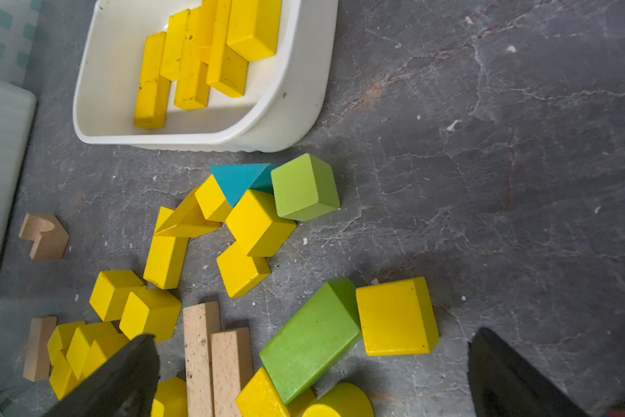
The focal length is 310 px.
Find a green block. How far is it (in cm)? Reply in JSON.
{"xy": [320, 331], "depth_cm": 16.5}
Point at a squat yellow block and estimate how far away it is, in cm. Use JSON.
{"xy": [398, 322], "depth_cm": 14.6}
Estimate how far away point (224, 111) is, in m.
0.271
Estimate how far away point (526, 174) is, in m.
0.156
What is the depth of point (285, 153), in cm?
23.5
